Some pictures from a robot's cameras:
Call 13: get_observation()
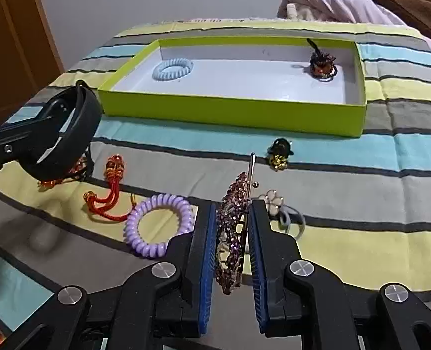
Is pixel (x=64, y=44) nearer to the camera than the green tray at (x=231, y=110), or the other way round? green tray at (x=231, y=110)
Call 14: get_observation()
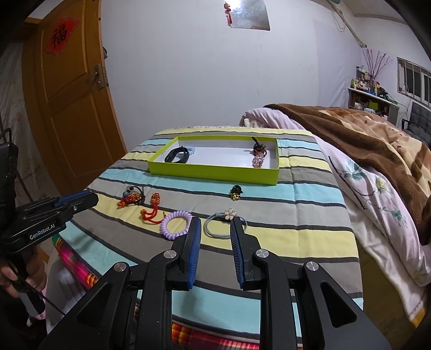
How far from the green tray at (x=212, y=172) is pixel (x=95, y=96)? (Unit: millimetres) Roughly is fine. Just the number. 1106
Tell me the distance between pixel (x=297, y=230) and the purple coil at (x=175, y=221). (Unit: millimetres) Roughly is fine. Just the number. 179
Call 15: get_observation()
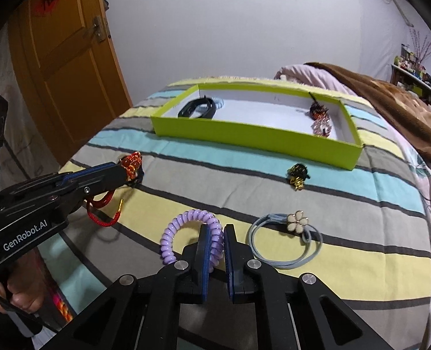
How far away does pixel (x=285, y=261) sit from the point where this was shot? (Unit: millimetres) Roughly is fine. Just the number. 111
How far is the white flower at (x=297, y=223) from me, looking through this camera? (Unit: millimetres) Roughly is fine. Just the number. 120
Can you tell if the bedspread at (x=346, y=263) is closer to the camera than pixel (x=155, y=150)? Yes.
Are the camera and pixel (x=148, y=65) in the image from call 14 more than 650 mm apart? Yes.
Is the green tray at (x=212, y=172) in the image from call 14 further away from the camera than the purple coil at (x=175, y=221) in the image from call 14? Yes.
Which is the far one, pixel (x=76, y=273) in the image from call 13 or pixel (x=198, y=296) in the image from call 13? pixel (x=76, y=273) in the image from call 13
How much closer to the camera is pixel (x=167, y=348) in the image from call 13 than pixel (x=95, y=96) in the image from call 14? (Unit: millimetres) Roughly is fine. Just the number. 653
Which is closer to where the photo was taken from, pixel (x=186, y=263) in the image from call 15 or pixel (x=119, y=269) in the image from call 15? pixel (x=186, y=263) in the image from call 15
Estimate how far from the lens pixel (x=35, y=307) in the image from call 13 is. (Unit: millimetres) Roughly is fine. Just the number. 174
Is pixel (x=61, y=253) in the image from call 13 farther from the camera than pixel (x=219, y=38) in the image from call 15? No.
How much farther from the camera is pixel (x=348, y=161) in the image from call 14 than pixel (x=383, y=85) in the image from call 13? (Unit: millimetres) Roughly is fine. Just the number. 87
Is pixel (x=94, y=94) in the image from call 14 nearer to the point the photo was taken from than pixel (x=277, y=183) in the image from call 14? No.
